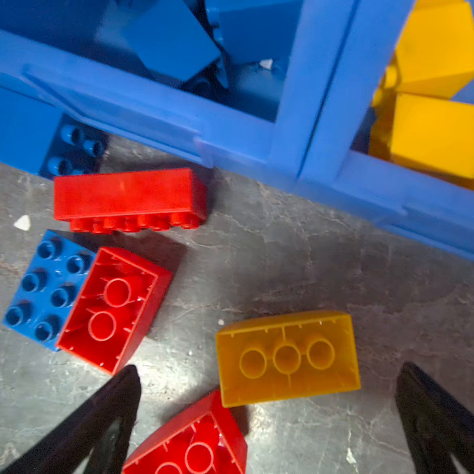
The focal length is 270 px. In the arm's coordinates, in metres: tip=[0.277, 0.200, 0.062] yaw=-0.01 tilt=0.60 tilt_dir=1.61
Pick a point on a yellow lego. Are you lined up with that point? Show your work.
Yellow lego: pixel (288, 356)
Going straight down, the gripper lands at: (268, 356)
Offset right in the picture ≈ 0.010 m
Offset up in the picture ≈ 0.000 m
Picture right, in the arm's axes = (cos(yaw), sin(yaw)) = (cos(-0.01), sin(-0.01)) = (1.000, -0.010)
Picture up, in the arm's axes = (-sin(yaw), cos(yaw)) = (0.010, 1.000)
Move = offset right × picture right + offset up × picture up = 0.010 × (1.000, -0.010) + 0.000 × (0.010, 1.000) = (0.010, 0.000) m
New position = tip + move = (0.277, 0.200) + (0.010, 0.000) = (0.287, 0.200) m
Length of the move = √(0.010² + 0.000²) = 0.010 m
Lined up (within 0.02 m)? 0.010 < 0.02, so yes
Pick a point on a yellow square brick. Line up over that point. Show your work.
Yellow square brick: pixel (431, 139)
Going straight down, the gripper lands at: (268, 356)
Offset right in the picture ≈ 0.072 m
Offset up in the picture ≈ 0.092 m
Picture right, in the arm's axes = (cos(yaw), sin(yaw)) = (cos(-0.01), sin(-0.01)) = (1.000, -0.010)
Picture up, in the arm's axes = (-sin(yaw), cos(yaw)) = (0.010, 1.000)
Move = offset right × picture right + offset up × picture up = 0.072 × (1.000, -0.010) + 0.092 × (0.010, 1.000) = (0.073, 0.091) m
New position = tip + move = (0.277, 0.200) + (0.073, 0.091) = (0.350, 0.291) m
Length of the move = √(0.073² + 0.091²) = 0.117 m
Lined up to begin with (within 0.02 m)? 0.117 ≥ 0.02, so no
